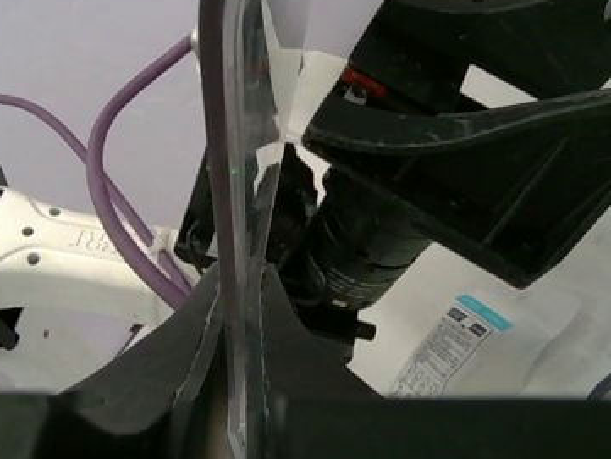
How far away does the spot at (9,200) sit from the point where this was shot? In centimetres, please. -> 39.7
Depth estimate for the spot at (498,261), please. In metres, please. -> 0.236
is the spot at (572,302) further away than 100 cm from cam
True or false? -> False
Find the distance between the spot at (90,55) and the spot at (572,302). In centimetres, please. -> 61.8
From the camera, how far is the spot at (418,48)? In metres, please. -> 0.297
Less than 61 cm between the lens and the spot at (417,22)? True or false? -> True
